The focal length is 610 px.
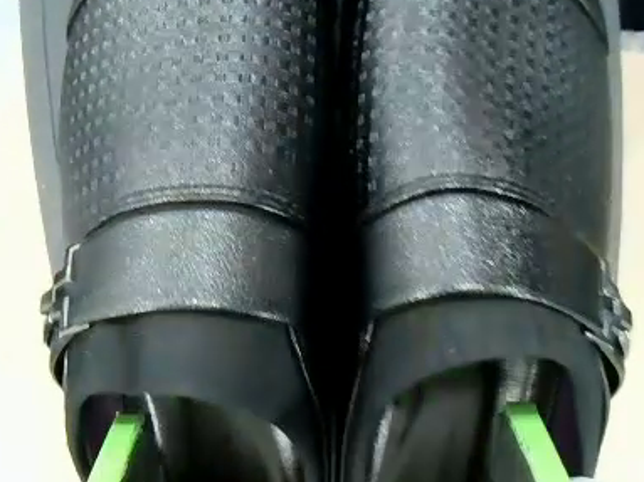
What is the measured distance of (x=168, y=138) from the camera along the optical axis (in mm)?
130

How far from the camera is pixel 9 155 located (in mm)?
300

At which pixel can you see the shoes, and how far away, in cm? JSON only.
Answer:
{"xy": [332, 126], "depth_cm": 14.8}

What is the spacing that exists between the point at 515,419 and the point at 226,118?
9.1cm

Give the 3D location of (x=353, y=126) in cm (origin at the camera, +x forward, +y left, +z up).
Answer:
(14.3, -0.8, 2.7)

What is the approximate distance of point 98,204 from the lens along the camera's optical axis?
13.1 cm

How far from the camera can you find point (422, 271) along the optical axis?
118 mm

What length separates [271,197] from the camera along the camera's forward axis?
0.130m

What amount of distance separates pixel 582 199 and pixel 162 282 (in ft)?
0.304

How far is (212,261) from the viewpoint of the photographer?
0.395 feet

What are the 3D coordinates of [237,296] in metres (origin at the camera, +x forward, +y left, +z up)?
(0.119, 0.017, -0.011)

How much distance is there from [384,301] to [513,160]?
0.041 m

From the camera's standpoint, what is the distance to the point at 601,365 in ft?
0.385

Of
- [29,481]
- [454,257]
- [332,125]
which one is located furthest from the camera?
[29,481]

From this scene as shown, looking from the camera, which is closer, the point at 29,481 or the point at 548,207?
the point at 548,207

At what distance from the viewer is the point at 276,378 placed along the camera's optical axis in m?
0.119

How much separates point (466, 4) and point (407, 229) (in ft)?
0.183

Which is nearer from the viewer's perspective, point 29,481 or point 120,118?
point 120,118
